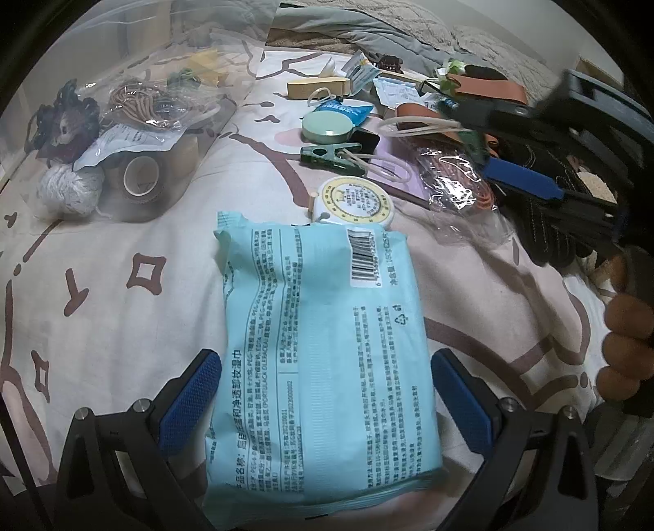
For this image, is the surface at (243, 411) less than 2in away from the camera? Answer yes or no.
no
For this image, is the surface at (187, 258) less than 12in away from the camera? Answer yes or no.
yes
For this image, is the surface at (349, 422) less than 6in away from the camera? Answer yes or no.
yes
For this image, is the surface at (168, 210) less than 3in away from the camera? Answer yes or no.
no
